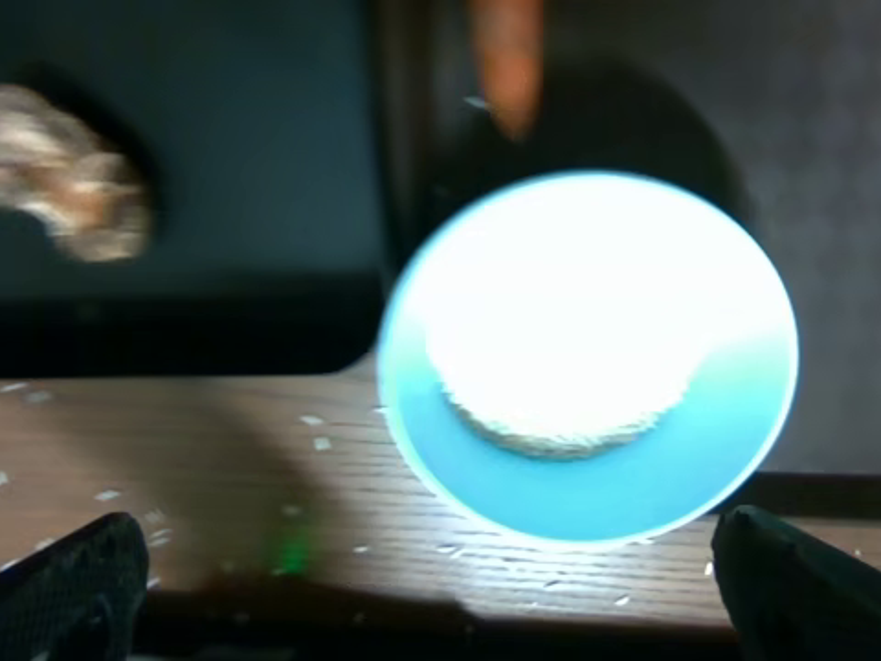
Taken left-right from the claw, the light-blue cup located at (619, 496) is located 7 cm right.
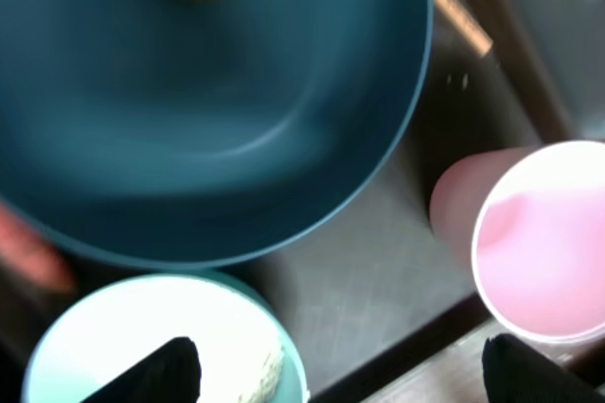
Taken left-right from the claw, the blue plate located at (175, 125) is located 8 cm left.
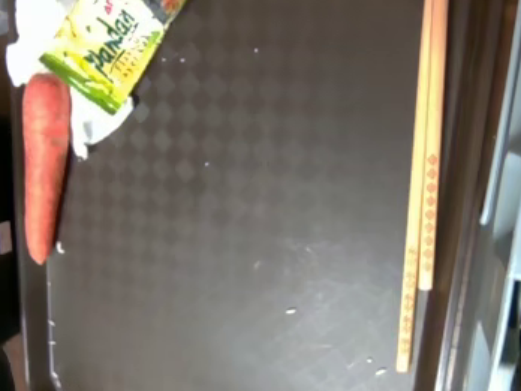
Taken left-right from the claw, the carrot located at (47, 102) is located 14 cm left.
